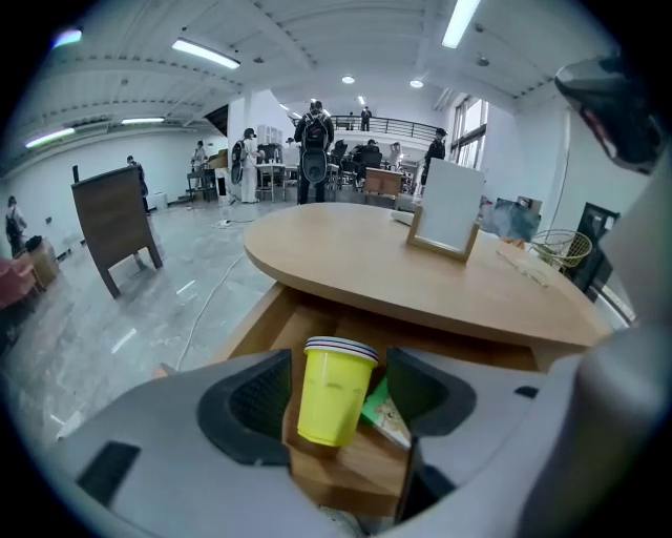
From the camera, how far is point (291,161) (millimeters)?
3162 mm.
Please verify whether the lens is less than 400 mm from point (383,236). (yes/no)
Yes.
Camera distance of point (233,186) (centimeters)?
296 cm.
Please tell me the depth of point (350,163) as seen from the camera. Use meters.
3.25 m.
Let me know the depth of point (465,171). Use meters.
0.18 m.
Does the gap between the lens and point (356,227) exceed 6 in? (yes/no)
Yes.
